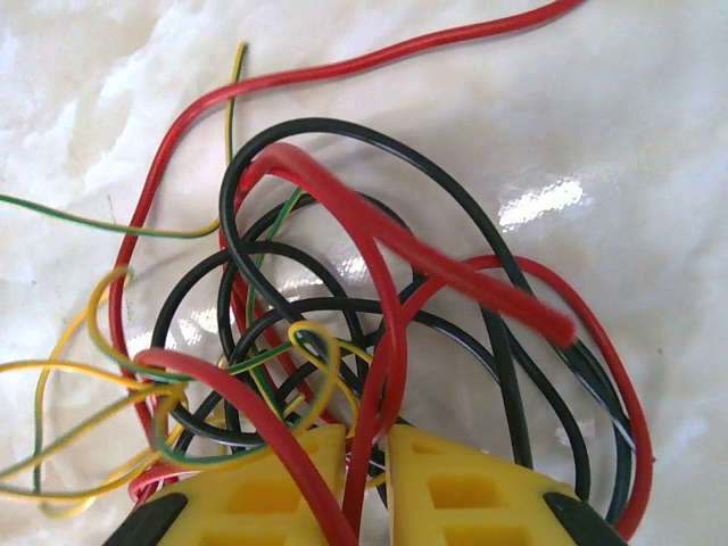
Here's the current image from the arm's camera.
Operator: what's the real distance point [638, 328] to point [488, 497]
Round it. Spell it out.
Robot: seven centimetres
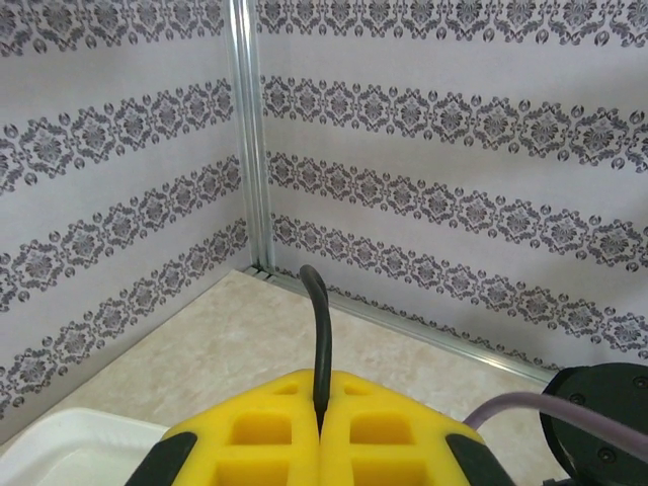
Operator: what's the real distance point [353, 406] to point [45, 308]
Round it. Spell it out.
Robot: fifty-seven centimetres
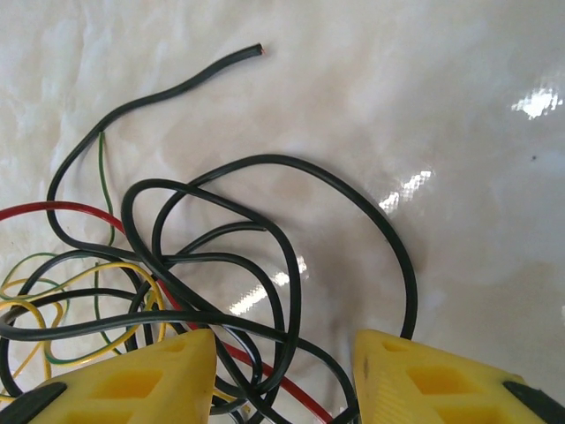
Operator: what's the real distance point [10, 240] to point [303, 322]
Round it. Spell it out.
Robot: eighteen centimetres
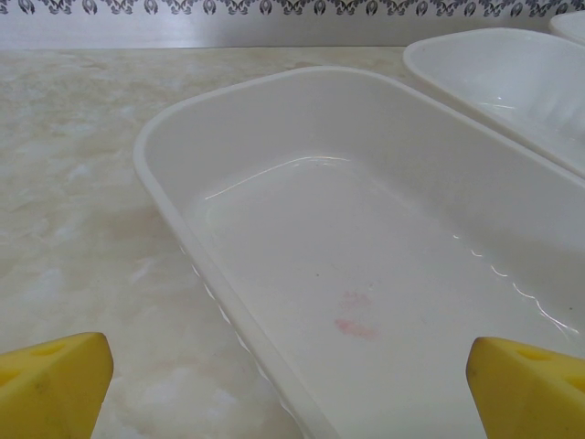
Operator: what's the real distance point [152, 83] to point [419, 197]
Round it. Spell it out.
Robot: twenty-seven centimetres
